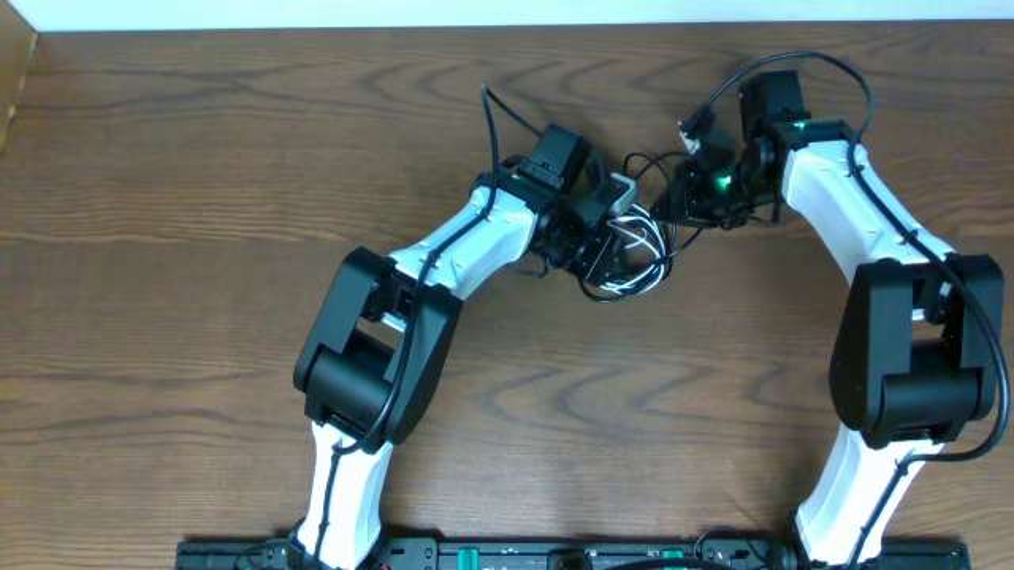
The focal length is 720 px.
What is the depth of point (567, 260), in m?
0.825
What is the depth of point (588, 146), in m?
0.766
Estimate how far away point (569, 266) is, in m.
0.837
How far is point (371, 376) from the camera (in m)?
0.523
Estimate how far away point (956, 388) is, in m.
0.497
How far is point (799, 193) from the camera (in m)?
0.637
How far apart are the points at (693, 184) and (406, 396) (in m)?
0.447
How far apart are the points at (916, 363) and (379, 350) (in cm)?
38.3
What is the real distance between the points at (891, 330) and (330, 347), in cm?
38.9
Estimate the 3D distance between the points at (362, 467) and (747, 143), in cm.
51.9
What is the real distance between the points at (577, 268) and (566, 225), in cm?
6.1
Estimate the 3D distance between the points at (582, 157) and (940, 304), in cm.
36.8
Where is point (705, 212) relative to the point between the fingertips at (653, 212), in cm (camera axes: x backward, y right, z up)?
9.5, 3.9, -0.9
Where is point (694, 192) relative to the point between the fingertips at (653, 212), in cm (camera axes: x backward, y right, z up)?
10.1, 2.5, 1.3
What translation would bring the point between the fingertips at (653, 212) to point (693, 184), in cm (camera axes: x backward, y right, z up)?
10.0, 2.4, 2.2
